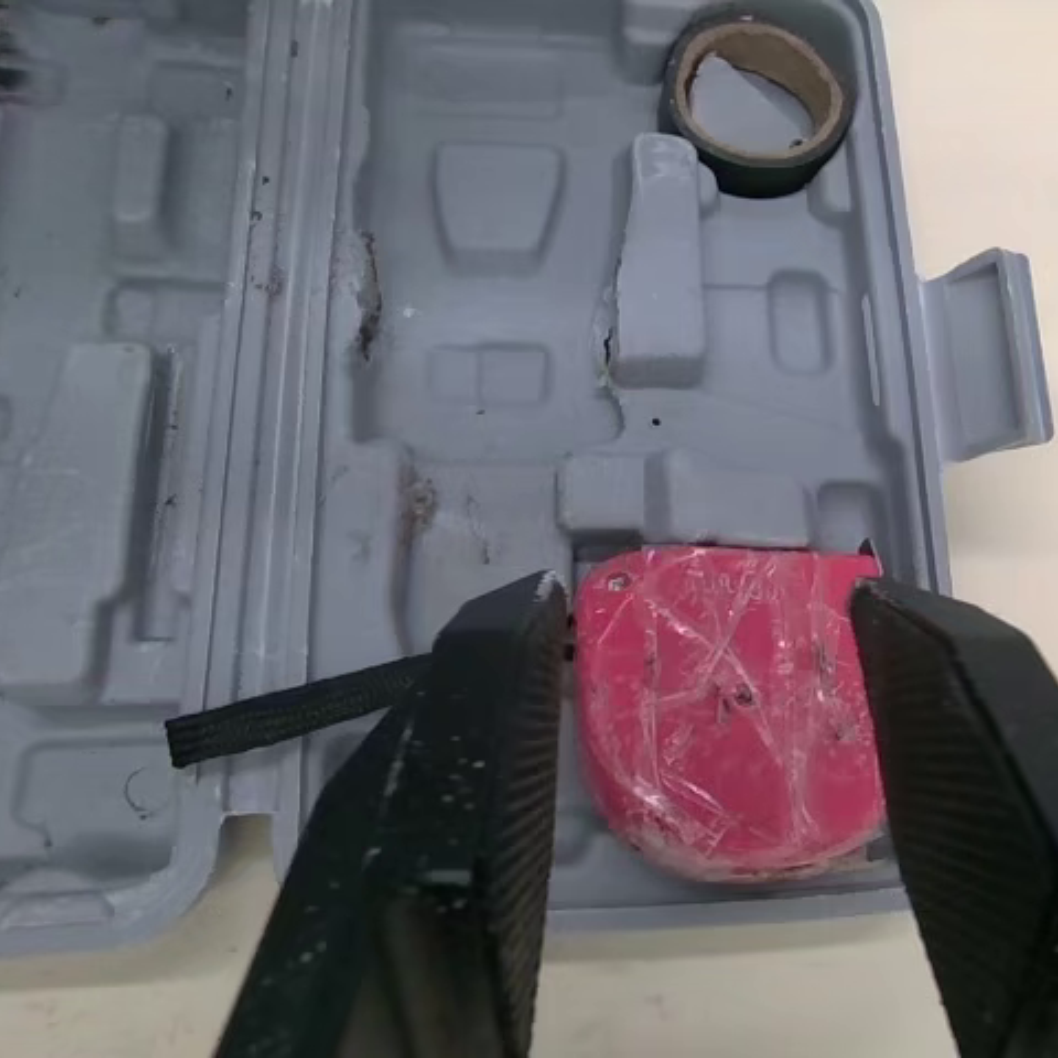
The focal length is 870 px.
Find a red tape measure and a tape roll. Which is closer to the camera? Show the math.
Red tape measure: pixel (721, 706), depth ≈ 14.7 cm
Tape roll: pixel (754, 91), depth ≈ 20.0 cm
Depths: 14.7 < 20.0
Closer: red tape measure
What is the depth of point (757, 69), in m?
0.200
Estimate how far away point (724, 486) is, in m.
0.166
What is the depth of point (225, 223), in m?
0.173
